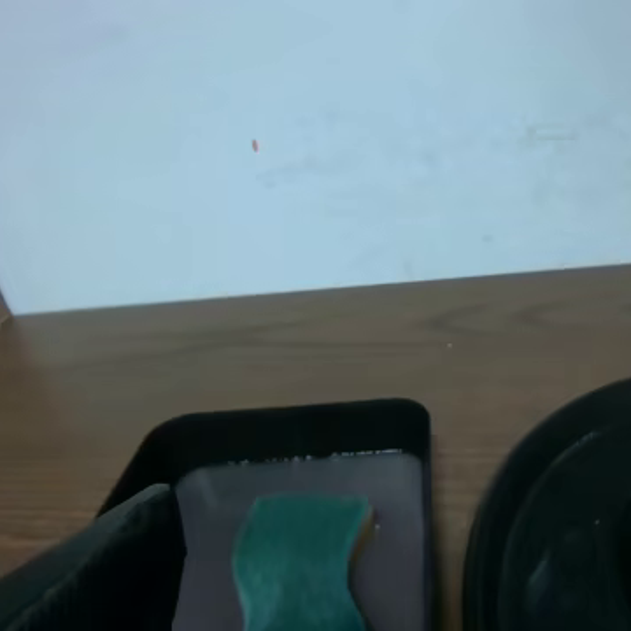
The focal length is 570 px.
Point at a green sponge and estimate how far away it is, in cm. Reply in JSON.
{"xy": [300, 533], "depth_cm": 30.1}
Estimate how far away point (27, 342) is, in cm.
63.0
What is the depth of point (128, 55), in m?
0.534
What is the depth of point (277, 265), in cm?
63.0
